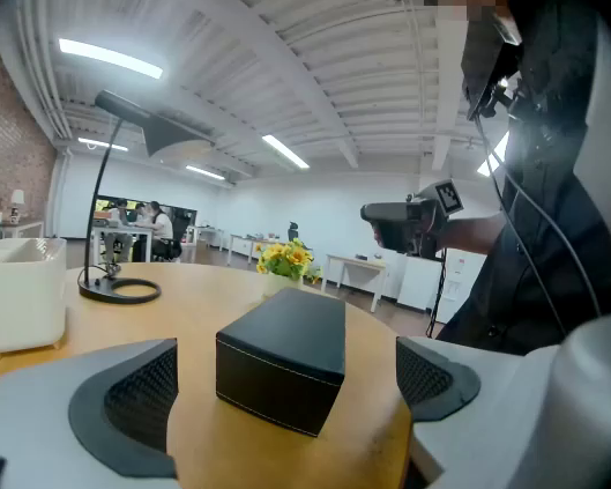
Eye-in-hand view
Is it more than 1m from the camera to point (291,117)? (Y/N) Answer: Y.
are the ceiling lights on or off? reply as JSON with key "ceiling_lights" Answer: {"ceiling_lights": "on"}
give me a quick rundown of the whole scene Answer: A round wooden table holds a black box with light stitching, yellow flowers, a black desk lamp and a white container, with gripper jaws in the foreground. A person in dark clothing stands at the right by a handheld black device. Behind is a large white-walled room with a brick wall at left, more tables and people sitting at a desk.
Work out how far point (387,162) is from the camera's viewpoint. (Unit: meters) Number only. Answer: 3.32
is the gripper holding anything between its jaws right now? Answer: No, the jaws are open and not gripping anything.
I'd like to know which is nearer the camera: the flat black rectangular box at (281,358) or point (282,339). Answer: flat black rectangular box at (281,358)
